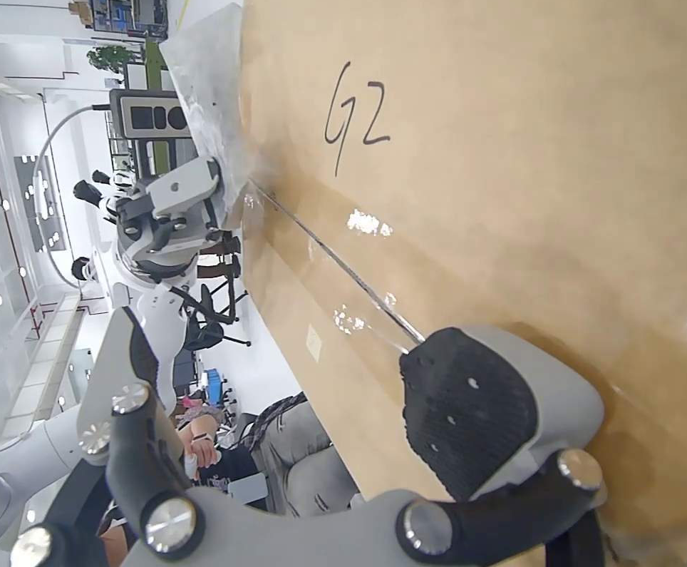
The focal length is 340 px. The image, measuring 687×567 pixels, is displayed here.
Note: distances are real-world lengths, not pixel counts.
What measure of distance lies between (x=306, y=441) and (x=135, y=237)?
911 mm

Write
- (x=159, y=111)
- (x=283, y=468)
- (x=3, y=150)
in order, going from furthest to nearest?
1. (x=3, y=150)
2. (x=283, y=468)
3. (x=159, y=111)

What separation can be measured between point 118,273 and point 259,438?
94.0 centimetres

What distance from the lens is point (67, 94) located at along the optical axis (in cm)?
557.5

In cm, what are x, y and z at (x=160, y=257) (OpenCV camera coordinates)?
(-14.9, -2.0, 26.2)

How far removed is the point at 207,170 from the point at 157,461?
0.229 meters

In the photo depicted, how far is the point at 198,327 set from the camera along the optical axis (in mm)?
3142

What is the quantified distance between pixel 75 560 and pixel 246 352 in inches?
134.72

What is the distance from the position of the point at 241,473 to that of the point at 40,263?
764.2cm

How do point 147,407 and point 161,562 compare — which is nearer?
point 161,562

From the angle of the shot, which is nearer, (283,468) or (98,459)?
(98,459)

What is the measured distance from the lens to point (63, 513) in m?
0.061

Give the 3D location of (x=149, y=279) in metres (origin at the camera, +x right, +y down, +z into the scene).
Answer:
(-0.178, -0.004, 0.293)

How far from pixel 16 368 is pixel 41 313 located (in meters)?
1.111

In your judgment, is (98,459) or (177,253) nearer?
(98,459)

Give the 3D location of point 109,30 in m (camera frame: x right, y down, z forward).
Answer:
(-3.777, -4.110, 4.985)

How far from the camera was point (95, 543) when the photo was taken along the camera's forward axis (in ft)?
0.208

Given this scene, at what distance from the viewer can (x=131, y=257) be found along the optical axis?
0.244m

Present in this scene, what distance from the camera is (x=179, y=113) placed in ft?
0.878

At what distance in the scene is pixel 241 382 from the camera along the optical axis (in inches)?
144.03

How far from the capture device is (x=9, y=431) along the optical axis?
522.0 cm

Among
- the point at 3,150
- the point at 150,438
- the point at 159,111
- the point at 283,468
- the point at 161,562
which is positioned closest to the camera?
the point at 161,562

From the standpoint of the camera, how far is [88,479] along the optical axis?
0.219ft
